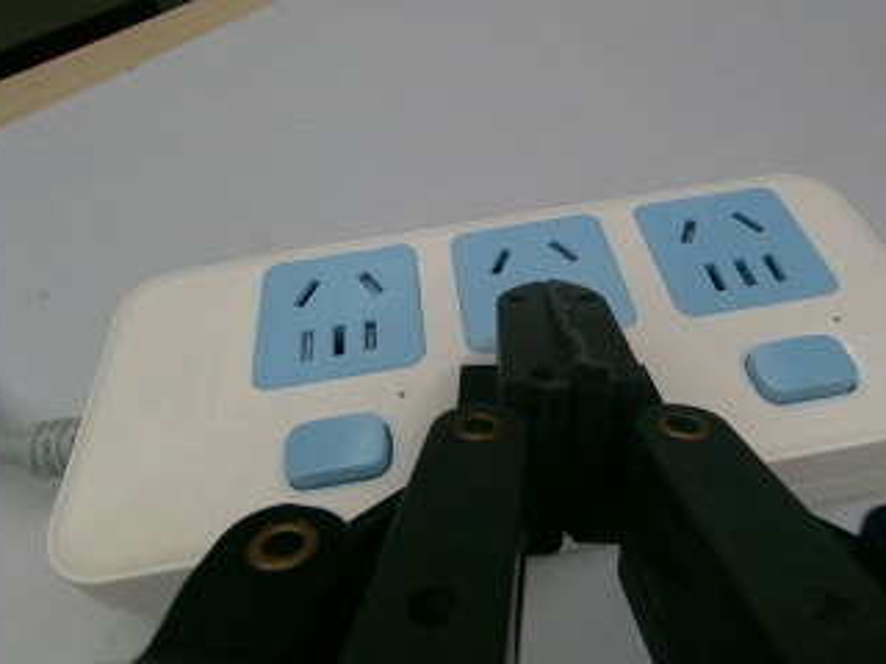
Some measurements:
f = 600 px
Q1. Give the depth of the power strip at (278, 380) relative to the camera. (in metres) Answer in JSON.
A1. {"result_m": 0.117}

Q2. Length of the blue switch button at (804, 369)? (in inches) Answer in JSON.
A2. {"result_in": 0.7}

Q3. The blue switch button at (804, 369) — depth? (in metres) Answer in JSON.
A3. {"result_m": 0.108}

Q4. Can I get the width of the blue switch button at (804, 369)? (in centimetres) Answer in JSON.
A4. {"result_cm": 1.2}

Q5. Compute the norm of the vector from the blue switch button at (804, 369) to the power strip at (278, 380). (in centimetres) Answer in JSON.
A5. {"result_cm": 9.8}

